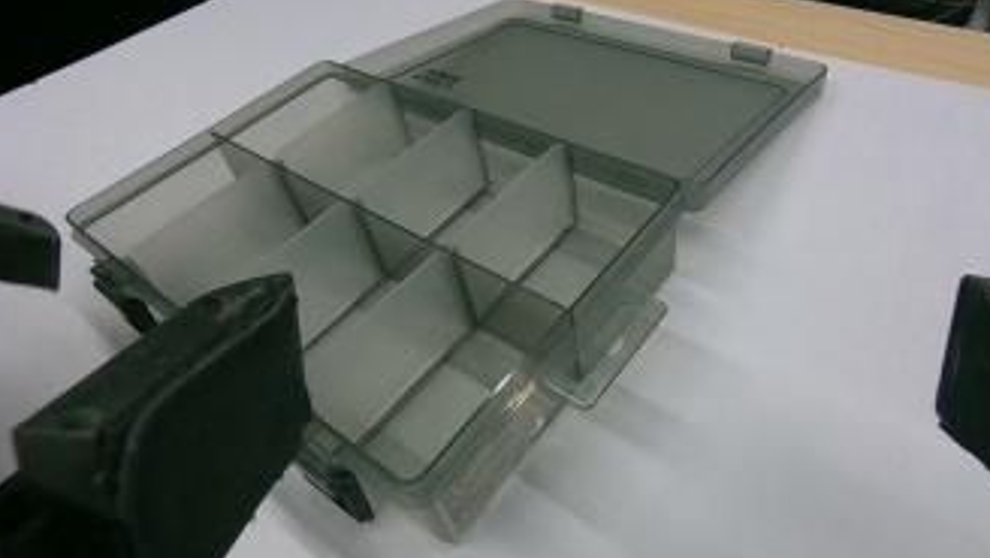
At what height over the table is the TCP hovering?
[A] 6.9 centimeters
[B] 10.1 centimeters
B
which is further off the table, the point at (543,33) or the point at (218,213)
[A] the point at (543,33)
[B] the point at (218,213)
B
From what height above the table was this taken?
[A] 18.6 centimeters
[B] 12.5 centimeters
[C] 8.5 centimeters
A
